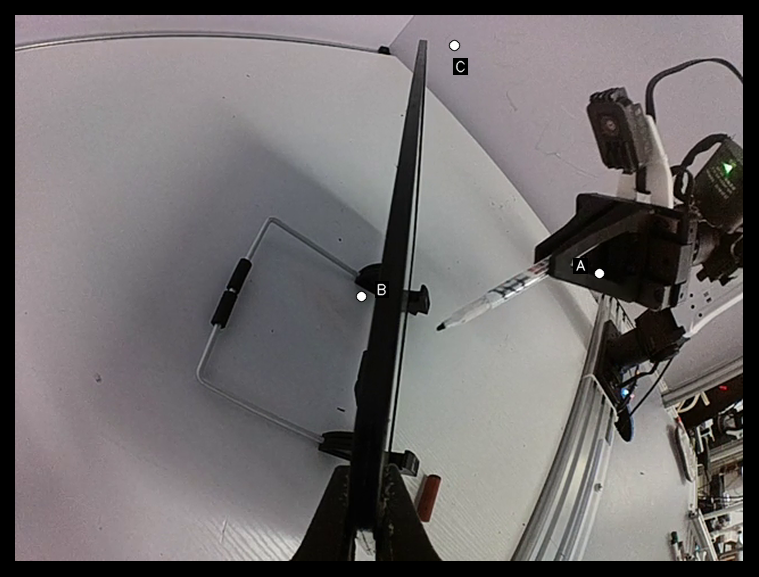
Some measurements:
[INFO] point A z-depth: 22.3cm.
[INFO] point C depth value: 73.5cm.
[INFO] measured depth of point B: 34.6cm.
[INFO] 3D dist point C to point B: 69.0cm.
